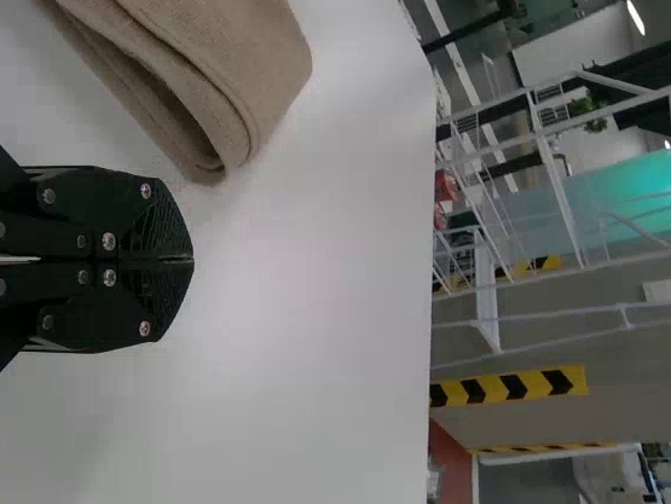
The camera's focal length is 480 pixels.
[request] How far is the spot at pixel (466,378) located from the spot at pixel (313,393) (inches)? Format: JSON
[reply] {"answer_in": 80.7}
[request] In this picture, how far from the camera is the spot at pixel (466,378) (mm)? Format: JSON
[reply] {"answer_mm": 2248}
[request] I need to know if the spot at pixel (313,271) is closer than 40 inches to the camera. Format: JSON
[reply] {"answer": true}
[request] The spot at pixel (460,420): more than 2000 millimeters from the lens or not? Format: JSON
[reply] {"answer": true}
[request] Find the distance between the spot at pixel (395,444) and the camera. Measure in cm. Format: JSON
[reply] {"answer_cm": 44.8}
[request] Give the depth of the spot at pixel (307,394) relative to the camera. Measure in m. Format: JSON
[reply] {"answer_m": 0.360}
